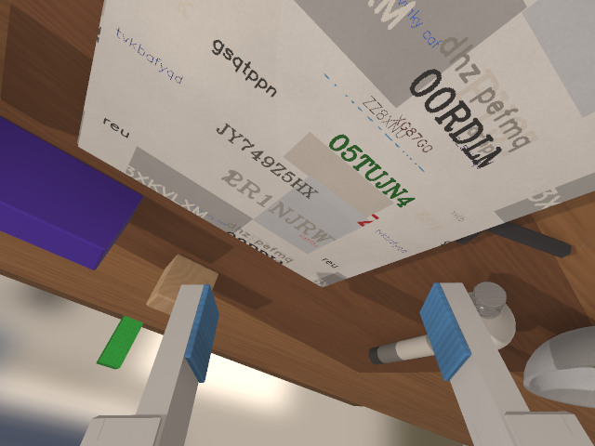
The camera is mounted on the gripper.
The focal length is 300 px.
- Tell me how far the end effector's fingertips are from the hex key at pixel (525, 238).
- I'd put it at 8.9 centimetres.
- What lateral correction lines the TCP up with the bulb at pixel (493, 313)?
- About 8.6 centimetres right.
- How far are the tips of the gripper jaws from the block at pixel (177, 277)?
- 11.9 centimetres from the fingertips.
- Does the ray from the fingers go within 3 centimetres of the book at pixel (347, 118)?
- No
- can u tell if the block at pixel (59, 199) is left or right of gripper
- My answer: left.
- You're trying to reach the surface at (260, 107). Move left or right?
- Should be left.
